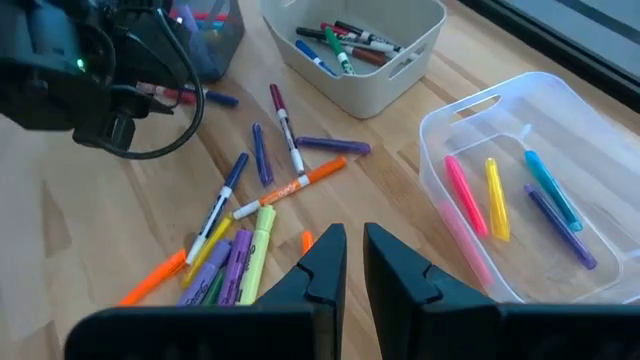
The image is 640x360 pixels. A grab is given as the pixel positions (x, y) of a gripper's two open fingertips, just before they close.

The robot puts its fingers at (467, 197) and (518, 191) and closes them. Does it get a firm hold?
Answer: No

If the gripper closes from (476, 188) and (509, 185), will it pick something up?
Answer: Yes

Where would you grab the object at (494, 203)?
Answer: [[480, 188], [506, 188]]

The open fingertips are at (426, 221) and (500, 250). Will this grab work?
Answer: No

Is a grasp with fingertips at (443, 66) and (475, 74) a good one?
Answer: No

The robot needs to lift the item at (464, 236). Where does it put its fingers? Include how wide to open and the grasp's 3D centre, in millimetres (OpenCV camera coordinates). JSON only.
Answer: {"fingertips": [[405, 138], [438, 151]], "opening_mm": 34, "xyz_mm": [90, -33, 306]}

